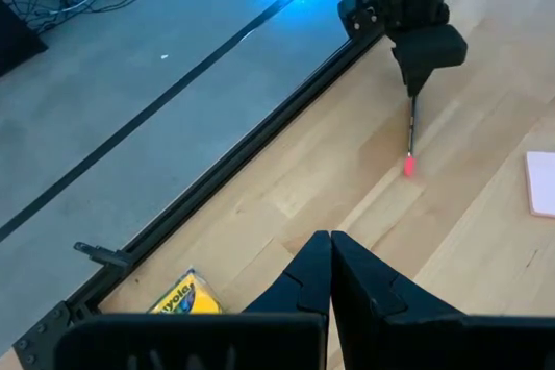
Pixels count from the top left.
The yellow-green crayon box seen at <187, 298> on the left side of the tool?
Yes
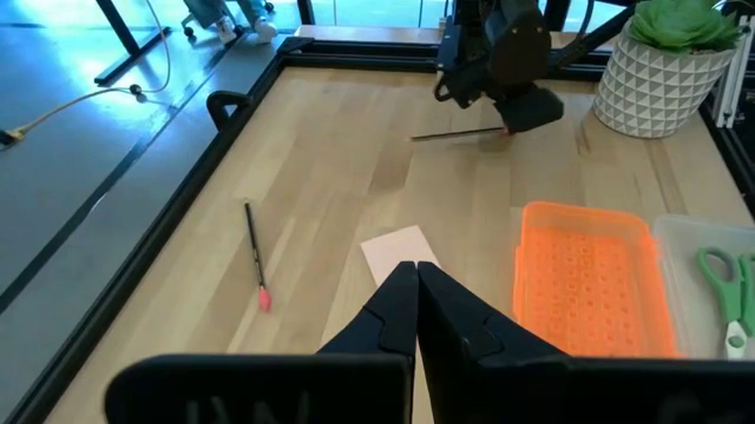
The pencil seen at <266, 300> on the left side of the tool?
Yes
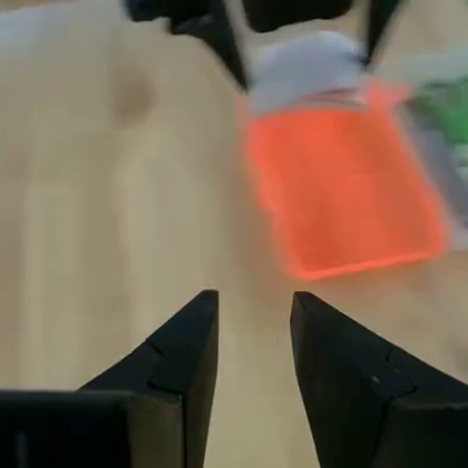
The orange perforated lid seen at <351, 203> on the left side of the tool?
No
